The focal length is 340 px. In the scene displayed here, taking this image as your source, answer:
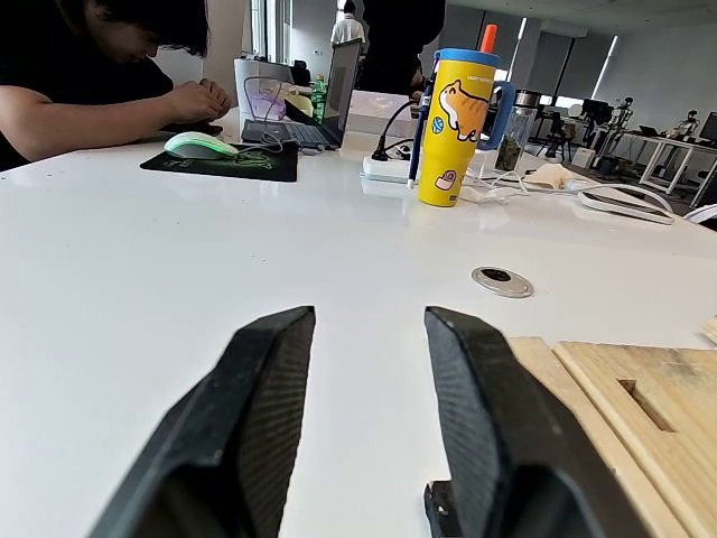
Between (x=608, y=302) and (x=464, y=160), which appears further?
(x=464, y=160)

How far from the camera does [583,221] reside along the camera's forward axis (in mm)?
571

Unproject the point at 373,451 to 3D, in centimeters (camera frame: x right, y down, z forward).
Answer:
(0.4, 7.7, 16.4)

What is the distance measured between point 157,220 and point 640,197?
3.036 ft

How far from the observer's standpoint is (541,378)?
0.191 metres

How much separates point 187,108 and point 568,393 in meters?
0.865

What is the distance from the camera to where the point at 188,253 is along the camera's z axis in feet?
1.027

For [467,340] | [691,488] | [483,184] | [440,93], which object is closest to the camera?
[467,340]

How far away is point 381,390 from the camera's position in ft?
0.648

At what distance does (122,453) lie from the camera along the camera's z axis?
150 mm

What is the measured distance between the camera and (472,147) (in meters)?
0.522

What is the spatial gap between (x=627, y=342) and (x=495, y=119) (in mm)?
421

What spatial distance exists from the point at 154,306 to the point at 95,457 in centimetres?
11.7

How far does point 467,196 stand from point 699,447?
20.29 inches

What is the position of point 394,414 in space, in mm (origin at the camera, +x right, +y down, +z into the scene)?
(16, 66, 184)

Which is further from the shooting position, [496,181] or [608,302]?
[496,181]

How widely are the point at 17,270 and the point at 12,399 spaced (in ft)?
0.484

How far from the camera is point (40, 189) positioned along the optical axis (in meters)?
0.402

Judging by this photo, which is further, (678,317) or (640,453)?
(678,317)

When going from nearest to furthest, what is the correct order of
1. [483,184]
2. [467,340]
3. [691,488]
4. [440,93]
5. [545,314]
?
[467,340] → [691,488] → [545,314] → [440,93] → [483,184]

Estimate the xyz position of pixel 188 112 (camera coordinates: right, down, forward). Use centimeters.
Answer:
(-38.2, -38.9, 73.6)

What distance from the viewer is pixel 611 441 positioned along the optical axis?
161 millimetres

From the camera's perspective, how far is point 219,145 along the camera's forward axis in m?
0.622
